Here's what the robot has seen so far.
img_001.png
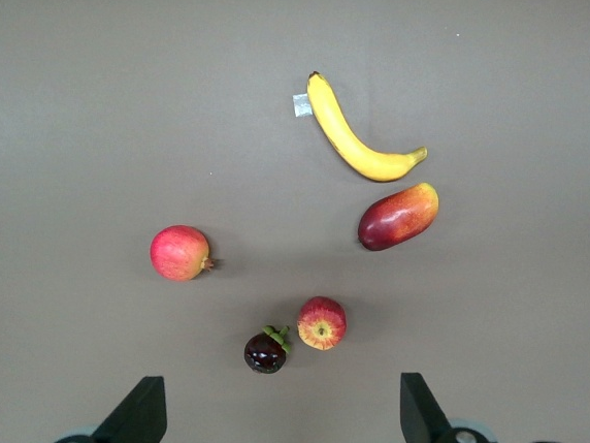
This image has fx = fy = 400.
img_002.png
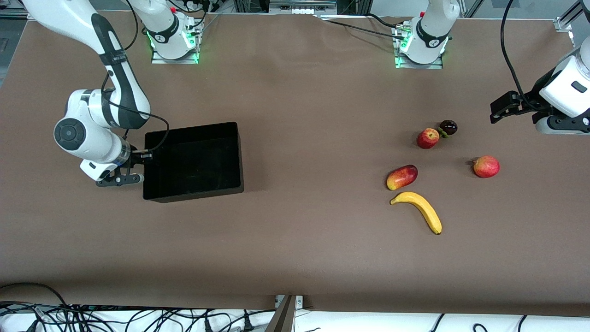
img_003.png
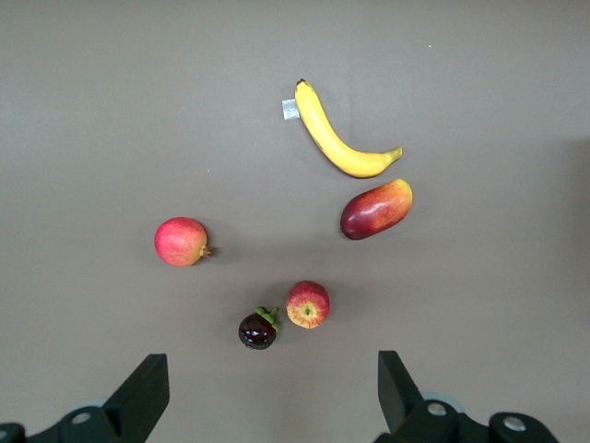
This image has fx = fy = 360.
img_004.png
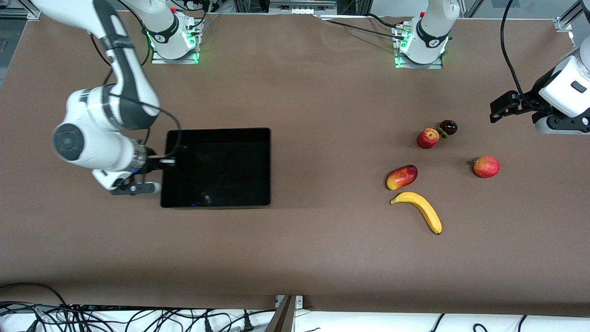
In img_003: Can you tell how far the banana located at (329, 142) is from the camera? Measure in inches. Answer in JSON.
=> {"value_in": 21}
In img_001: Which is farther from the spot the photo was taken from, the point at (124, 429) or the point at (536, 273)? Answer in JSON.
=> {"value": "point at (536, 273)"}
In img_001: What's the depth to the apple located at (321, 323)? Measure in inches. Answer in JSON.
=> {"value_in": 21}
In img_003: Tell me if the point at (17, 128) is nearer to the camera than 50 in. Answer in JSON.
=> {"value": true}
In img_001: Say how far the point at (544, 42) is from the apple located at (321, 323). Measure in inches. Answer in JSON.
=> {"value_in": 19}
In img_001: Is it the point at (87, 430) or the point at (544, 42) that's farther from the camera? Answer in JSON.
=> {"value": "point at (87, 430)"}
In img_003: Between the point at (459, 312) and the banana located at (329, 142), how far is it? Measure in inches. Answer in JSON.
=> {"value_in": 14}
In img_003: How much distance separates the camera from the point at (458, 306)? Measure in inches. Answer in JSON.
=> {"value_in": 24}
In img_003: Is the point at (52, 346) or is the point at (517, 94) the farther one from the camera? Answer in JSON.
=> {"value": "point at (52, 346)"}
